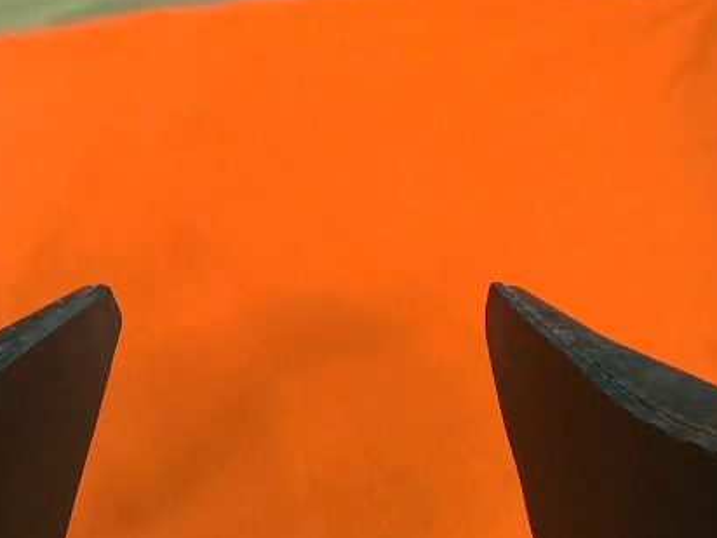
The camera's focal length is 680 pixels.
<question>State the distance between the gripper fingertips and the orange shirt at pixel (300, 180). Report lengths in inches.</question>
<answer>5.9 in</answer>
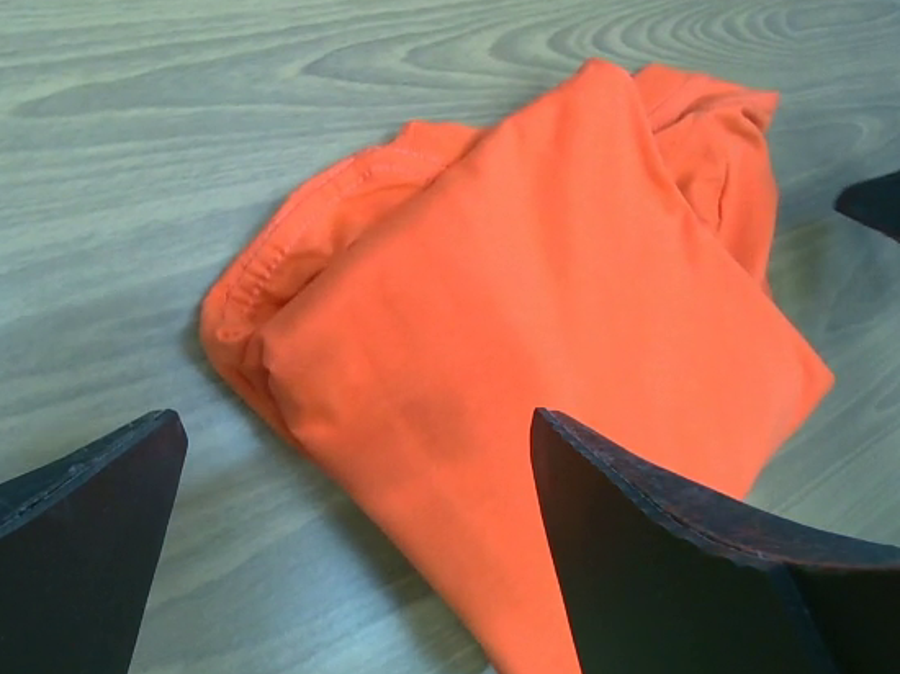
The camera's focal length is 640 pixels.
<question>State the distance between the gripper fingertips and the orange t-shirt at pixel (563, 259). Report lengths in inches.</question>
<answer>5.3 in</answer>
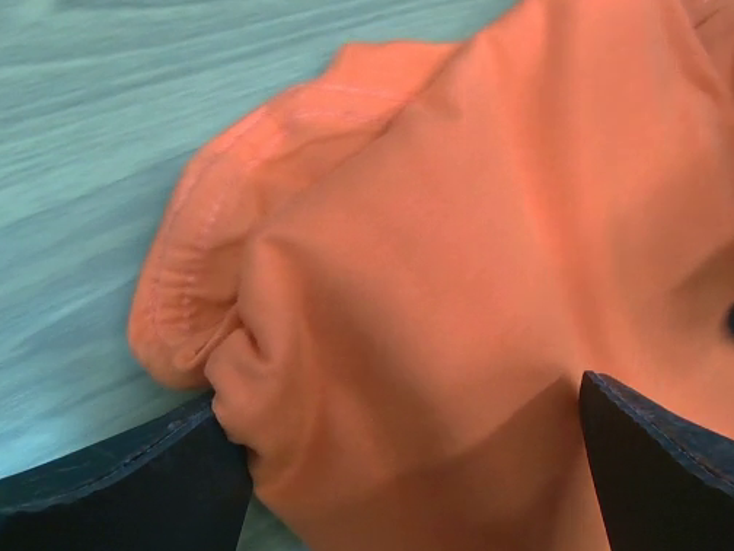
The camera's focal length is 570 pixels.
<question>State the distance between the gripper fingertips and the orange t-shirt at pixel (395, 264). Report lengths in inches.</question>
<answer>1.3 in</answer>
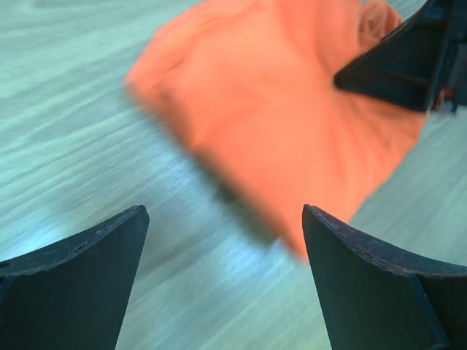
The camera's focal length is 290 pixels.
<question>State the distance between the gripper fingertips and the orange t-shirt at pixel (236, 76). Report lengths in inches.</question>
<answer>4.7 in</answer>
